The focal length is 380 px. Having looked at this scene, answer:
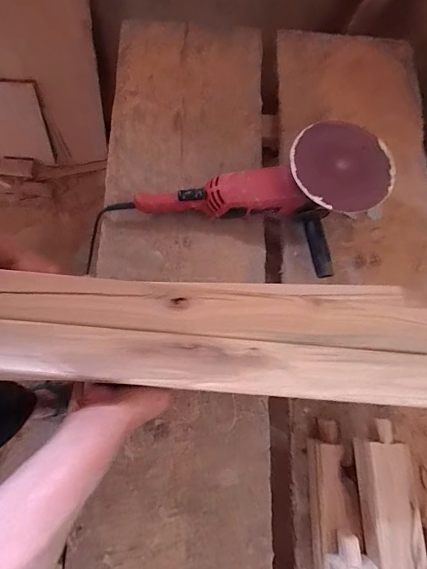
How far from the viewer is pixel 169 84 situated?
0.84 meters

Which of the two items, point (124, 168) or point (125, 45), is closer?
point (124, 168)

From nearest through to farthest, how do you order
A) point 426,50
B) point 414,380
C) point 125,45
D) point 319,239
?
point 414,380 < point 319,239 < point 125,45 < point 426,50

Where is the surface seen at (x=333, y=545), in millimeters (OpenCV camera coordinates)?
(164, 368, 634)

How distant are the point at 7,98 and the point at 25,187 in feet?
1.13

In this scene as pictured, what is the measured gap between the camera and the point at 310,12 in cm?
138.1

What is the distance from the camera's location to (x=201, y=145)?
31.38 inches

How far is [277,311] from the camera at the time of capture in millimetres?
497

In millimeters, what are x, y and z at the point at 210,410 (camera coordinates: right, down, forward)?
(-12, 207, 687)

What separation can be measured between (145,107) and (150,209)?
0.893ft

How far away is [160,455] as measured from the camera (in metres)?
0.66

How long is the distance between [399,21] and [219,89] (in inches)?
24.28

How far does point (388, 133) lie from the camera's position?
0.86 meters

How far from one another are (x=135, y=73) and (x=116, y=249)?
440mm

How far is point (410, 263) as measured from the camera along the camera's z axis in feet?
2.65

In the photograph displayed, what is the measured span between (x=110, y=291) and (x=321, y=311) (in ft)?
0.86

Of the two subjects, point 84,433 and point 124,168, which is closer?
point 84,433

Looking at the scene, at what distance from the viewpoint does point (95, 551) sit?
62.5cm

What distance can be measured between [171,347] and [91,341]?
0.302ft

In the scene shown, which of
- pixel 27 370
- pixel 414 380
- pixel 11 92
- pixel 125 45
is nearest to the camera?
pixel 27 370

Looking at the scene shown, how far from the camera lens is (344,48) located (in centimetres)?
89.7

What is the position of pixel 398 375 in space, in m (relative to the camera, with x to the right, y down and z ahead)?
(0.214, 0.103, 0.504)
